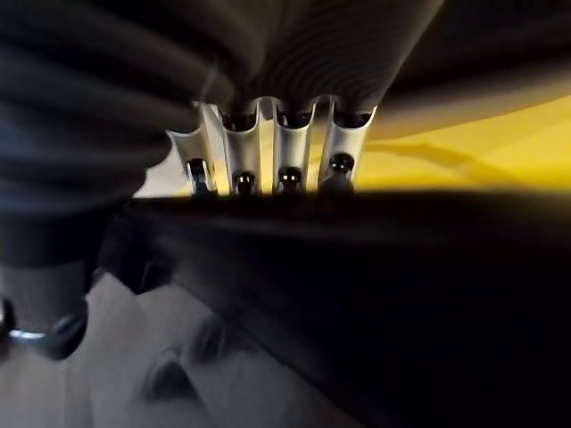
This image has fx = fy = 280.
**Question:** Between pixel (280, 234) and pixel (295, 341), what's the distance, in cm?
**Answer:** 3.3

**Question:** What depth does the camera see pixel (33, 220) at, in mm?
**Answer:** 70

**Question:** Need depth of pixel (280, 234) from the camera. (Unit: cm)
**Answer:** 9.2

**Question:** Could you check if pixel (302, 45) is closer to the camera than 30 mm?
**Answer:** No.

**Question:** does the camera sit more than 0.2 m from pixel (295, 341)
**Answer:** No.

